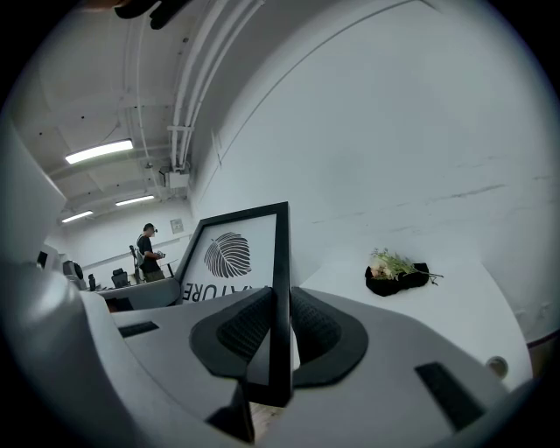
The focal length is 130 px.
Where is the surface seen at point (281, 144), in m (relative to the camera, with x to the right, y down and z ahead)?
(0.000, -0.575, 0.889)

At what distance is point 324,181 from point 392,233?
45.4 cm

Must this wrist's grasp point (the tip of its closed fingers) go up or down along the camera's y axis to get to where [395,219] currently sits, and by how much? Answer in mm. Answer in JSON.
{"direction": "up", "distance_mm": 72}

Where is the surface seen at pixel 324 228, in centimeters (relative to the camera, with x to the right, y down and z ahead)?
(26.7, 3.5, 80.3)

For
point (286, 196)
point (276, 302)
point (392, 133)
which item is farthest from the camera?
point (286, 196)

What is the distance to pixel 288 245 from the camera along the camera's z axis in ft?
0.427

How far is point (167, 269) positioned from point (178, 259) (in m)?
0.606

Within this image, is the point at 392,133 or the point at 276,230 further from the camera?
the point at 392,133

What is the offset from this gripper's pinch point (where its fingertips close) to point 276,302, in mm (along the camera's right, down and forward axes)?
(3, 14, -4)

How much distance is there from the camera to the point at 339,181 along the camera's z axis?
0.668 metres

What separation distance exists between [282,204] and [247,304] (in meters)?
0.114

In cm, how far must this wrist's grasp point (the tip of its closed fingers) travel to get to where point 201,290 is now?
8.9

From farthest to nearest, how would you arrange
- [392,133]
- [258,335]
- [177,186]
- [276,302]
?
1. [177,186]
2. [392,133]
3. [276,302]
4. [258,335]

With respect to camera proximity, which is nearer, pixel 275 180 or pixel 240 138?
pixel 275 180

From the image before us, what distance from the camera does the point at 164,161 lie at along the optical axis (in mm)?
2416

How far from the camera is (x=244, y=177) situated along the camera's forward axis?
134.2cm

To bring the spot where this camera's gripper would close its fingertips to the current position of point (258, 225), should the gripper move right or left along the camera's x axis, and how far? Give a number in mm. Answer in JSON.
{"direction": "left", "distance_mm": 20}

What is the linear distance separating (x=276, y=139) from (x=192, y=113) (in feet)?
4.765

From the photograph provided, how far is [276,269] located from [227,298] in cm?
5.1

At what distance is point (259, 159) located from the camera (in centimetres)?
110.3

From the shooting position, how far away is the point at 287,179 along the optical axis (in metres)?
0.926

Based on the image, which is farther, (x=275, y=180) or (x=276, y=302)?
(x=275, y=180)

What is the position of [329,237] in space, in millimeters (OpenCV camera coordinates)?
(297, 89, 789)

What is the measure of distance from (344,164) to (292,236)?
62.4 centimetres

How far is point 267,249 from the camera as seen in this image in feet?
0.444

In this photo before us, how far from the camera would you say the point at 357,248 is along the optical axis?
67.1 cm

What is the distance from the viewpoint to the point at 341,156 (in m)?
0.618
